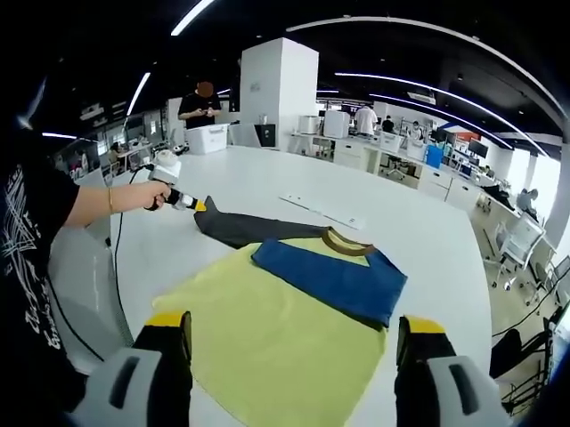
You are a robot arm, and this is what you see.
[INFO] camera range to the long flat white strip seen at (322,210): 57.7 centimetres
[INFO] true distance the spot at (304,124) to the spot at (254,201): 230.0 centimetres
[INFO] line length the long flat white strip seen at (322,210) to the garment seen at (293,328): 39.2 centimetres
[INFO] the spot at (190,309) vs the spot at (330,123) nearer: the spot at (190,309)
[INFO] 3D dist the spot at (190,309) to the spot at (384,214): 60.8 centimetres
